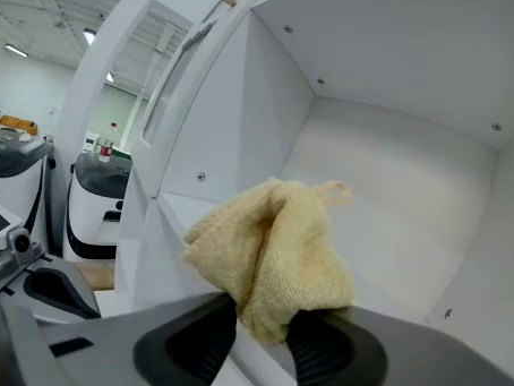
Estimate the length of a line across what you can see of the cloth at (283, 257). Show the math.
Actual size: about 7.2 cm
Endpoints: (246, 189), (312, 310)
Apparent size = sqrt((312 - 246)^2 + (310 - 189)^2) = 138 px
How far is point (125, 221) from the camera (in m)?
0.41
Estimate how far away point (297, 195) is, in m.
0.09
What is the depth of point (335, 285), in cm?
7.3
